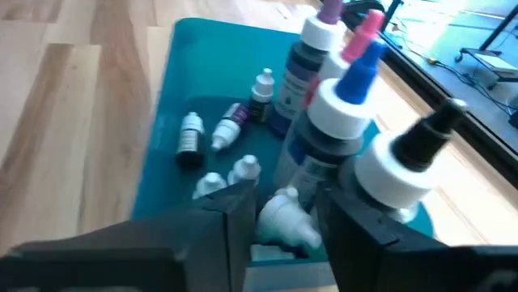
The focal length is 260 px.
- Please find the distance between the small bottle at pixel (189, 157) and the gripper's fingertips. I need it in metres. Digits only.
= 0.094
- In tool terms, how much left/right and up/down until the tool tip points at the white cap at pixel (341, 118)? I need it in metres. Digits only. Positive means right and up.
= (0.022, 0.029)
- tcp to the white cap at pixel (341, 118) along the approach axis, how far
I need it in metres. Digits only.
= 0.011
